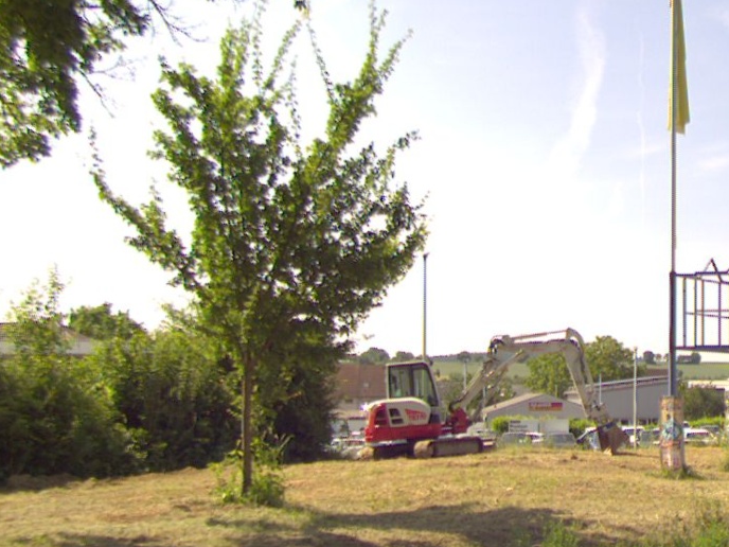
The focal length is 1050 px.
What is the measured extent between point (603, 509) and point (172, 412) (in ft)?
49.6

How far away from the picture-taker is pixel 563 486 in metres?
15.7

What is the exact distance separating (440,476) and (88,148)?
7.14 metres

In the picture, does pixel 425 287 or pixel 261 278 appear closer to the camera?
pixel 261 278

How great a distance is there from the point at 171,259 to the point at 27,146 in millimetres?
2286

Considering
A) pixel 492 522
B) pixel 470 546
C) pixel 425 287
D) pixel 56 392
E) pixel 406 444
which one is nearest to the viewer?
pixel 470 546

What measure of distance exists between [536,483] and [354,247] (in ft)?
17.1

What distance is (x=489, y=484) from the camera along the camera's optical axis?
51.3ft

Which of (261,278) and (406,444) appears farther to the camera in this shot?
(406,444)

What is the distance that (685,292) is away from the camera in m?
22.5

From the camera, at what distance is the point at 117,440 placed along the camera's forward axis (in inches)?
958

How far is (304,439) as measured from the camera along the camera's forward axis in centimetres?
2984

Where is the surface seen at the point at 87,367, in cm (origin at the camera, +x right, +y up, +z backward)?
(-604, -208, -2462)

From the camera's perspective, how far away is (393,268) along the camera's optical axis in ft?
46.0

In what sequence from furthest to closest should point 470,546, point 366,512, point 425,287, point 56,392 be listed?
point 425,287
point 56,392
point 366,512
point 470,546

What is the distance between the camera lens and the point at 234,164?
47.9 feet

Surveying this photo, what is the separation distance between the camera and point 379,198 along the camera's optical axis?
13286mm

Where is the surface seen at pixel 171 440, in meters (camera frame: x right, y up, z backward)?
(-4.60, -3.94, -26.34)

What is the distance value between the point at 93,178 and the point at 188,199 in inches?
67.2

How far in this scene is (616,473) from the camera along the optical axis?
59.7 feet

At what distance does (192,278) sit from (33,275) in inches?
453

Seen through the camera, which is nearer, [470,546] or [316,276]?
[470,546]

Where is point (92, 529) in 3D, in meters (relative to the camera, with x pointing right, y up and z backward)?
(-2.86, -2.64, -11.59)
